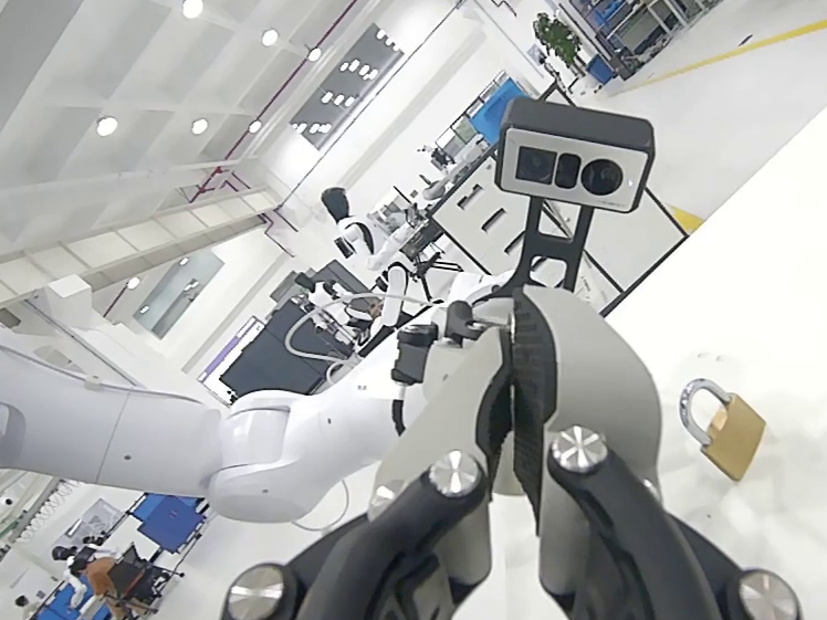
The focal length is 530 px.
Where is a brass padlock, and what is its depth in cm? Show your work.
Pixel: (726, 430)
Edge pixels: (700, 447), (743, 399)
Size in the image = sqrt((743 - 700)^2 + (447 - 399)^2) = 64 px
True size ≈ 4.2 cm
Distance from the camera = focal length * true size / size in the image = 530 * 4.2 / 64 = 34.8 cm
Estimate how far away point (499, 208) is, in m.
2.075
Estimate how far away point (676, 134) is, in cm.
339.8
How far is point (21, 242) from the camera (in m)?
4.297
